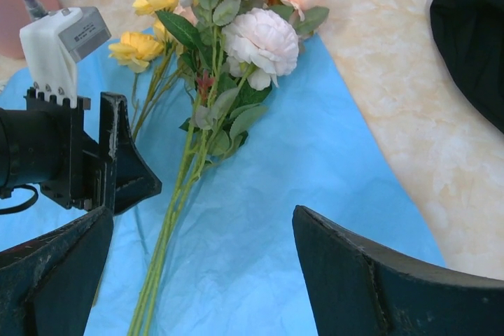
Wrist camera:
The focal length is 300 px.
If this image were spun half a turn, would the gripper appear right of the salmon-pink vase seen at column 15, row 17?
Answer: No
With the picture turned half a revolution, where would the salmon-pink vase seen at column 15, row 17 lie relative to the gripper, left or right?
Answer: Right
